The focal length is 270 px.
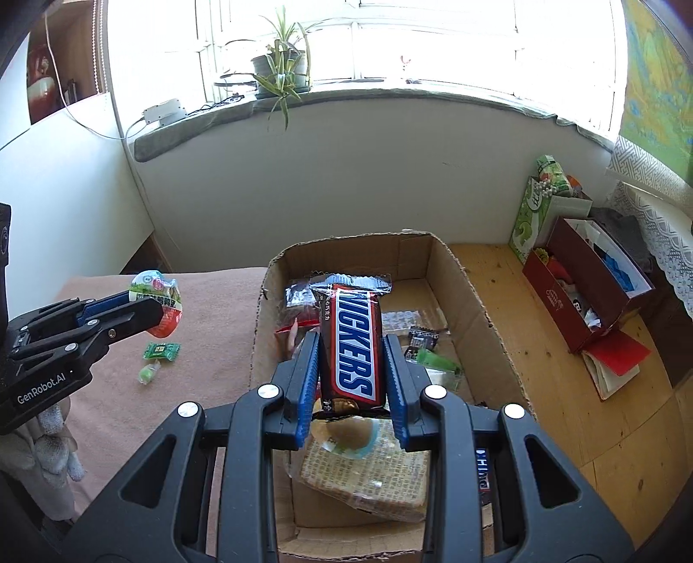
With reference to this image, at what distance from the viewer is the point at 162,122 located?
0.56 m

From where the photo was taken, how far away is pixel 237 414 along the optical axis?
6.5 cm

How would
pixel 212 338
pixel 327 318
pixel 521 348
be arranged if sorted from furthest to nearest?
pixel 521 348, pixel 212 338, pixel 327 318

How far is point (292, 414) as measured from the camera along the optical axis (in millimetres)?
71

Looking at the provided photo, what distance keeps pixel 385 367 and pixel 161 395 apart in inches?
9.74

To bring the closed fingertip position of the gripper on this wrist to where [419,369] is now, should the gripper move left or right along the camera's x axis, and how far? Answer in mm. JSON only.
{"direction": "right", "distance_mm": 25}

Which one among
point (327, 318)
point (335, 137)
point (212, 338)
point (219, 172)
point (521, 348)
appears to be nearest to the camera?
point (327, 318)

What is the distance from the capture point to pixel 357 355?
4.02 inches

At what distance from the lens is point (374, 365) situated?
10.1 centimetres

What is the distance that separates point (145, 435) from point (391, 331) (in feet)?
0.90

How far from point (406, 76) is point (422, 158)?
760 millimetres

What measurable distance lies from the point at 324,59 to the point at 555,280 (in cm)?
128.1

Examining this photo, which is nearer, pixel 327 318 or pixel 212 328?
pixel 327 318

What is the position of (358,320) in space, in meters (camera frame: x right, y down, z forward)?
(0.004, 0.020, 0.112)

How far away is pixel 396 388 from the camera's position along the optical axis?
0.08 metres

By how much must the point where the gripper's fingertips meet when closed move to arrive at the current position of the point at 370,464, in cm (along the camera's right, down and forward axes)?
(1.2, 7.8, 0.1)

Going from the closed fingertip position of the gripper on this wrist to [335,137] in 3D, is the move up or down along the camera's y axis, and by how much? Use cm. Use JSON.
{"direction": "up", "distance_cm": 35.0}

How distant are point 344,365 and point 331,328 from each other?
0.02 meters

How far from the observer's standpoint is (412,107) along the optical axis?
1.665 ft

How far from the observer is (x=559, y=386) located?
1.281ft

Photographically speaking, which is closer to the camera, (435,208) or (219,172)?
(219,172)

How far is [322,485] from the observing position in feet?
0.40

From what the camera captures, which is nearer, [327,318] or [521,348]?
[327,318]

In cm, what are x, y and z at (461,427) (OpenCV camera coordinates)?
(3.2, 4.3, 6.1)

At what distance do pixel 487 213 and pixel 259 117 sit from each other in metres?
0.66

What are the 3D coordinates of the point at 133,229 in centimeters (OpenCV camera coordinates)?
(-67.7, -13.8, 63.2)

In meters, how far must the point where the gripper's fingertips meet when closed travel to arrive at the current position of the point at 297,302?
0.11
